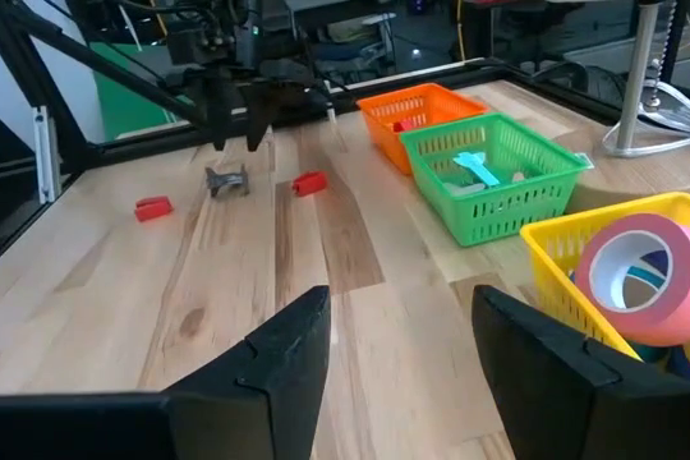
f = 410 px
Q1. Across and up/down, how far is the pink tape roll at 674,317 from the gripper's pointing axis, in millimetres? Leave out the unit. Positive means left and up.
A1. -121, -42

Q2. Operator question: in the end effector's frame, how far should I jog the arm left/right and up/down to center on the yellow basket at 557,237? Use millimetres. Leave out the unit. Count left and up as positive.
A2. -109, -41

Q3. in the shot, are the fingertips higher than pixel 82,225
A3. no

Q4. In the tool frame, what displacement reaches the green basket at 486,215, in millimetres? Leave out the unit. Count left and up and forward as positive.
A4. -80, -47, 210

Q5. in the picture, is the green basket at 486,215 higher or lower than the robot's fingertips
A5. higher

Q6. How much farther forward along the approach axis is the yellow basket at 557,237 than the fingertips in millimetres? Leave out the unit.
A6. 148

